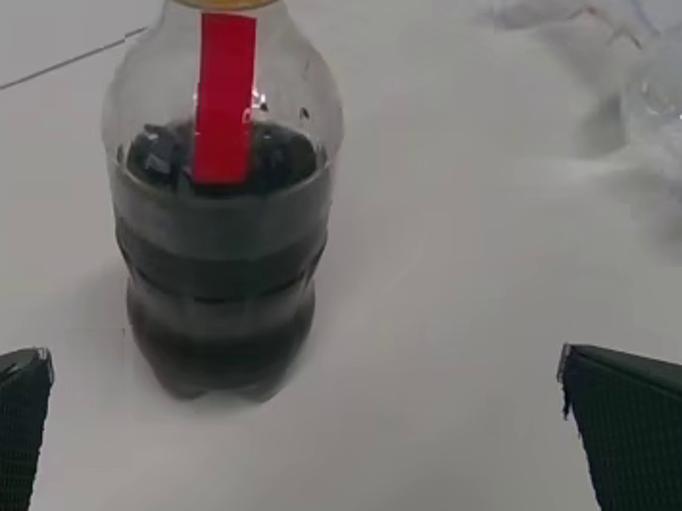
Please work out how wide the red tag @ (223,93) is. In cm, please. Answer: 1.2 centimetres
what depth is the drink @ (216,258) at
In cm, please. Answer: 18.9 centimetres
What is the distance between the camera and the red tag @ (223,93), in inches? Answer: 6.2 inches
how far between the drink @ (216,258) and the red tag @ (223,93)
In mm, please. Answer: 46 millimetres
